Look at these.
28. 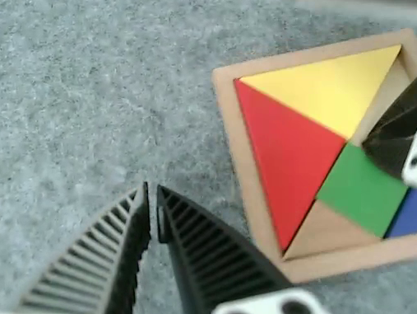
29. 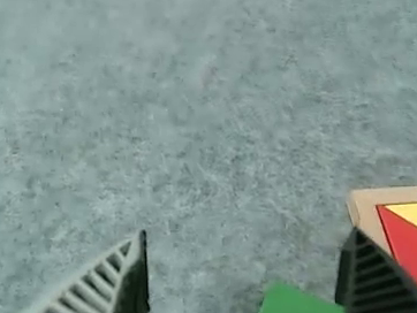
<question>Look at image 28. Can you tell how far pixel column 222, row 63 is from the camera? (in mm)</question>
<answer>Looks like 206 mm.</answer>
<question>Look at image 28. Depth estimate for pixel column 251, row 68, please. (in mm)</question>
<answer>The depth is 203 mm.</answer>
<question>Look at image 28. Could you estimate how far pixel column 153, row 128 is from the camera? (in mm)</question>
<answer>Maybe 194 mm.</answer>
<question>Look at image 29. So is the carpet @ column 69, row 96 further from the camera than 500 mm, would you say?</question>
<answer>no</answer>
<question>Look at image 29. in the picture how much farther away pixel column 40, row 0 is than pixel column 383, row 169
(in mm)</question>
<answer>Pixel column 40, row 0 is 73 mm farther back.</answer>
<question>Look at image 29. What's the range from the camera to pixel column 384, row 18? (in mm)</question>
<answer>Its depth is about 282 mm.</answer>
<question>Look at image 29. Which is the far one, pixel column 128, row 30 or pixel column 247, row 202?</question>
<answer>Pixel column 128, row 30 sits farther back.</answer>
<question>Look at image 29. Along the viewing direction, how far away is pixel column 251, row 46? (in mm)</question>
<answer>278 mm, roughly.</answer>
